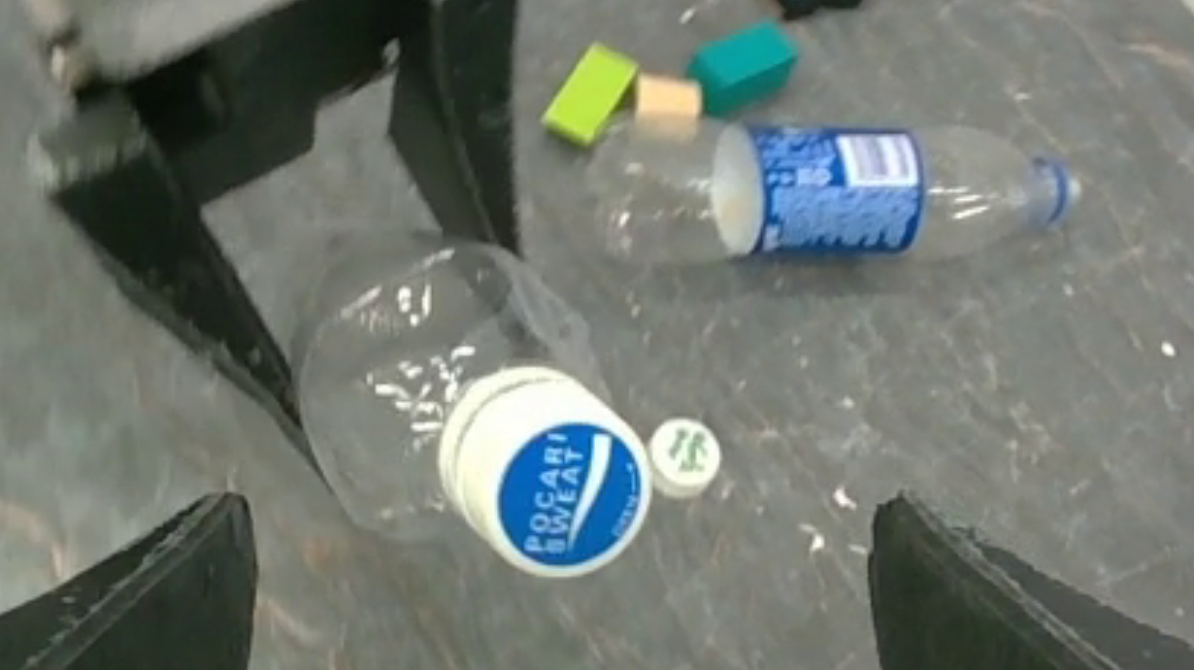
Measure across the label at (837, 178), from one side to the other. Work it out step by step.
Real size ≈ 5.3 cm
Edge pixels: (837, 129), (837, 254)
Size in the image = 254 - 129 = 125 px
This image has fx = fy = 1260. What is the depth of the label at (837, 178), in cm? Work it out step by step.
Distance = focal length * real size / size in the image = 1260 * 5.3 / 125 = 53.4 cm
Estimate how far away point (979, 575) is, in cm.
11.3
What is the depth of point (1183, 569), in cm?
54.4
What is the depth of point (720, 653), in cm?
47.7
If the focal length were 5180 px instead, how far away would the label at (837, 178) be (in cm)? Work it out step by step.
Distance = focal length * real size / size in the image = 5180 * 5.3 / 125 = 219.6 cm
